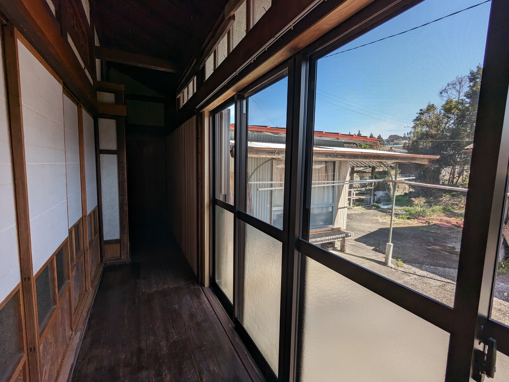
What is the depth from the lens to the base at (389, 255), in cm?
438.0
